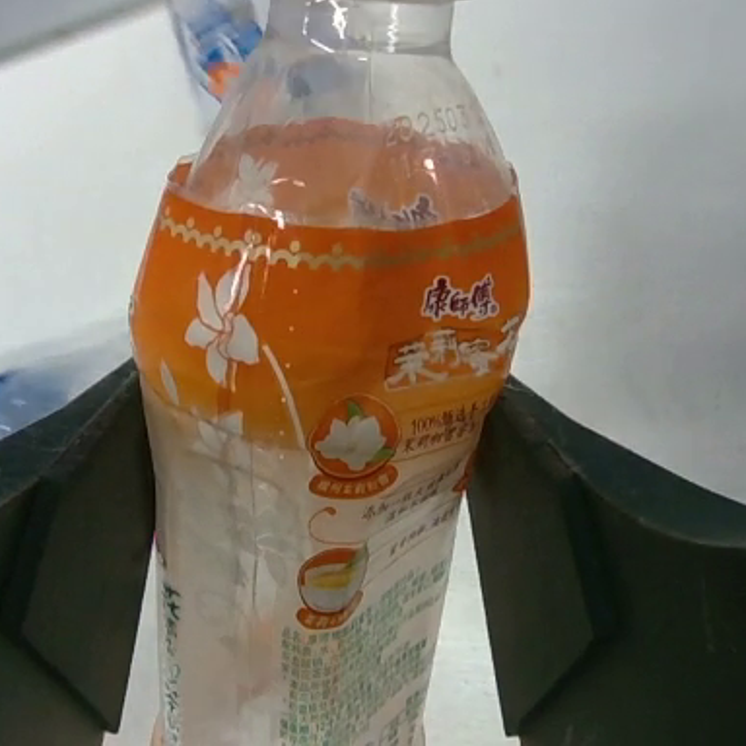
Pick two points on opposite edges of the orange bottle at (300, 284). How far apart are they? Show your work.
True size ~ 5.7 cm
Endpoints: (136, 284), (529, 284)
Apparent size = 529 - 136 = 393 px
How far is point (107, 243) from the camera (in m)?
0.45
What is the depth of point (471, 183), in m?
0.10
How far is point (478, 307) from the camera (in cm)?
10.3
